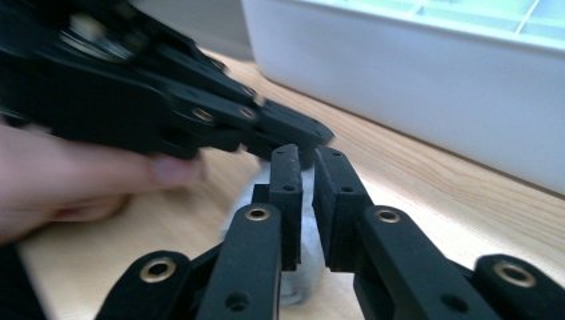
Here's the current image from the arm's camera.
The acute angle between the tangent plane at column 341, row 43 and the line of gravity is 3 deg.
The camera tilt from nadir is 41 deg.
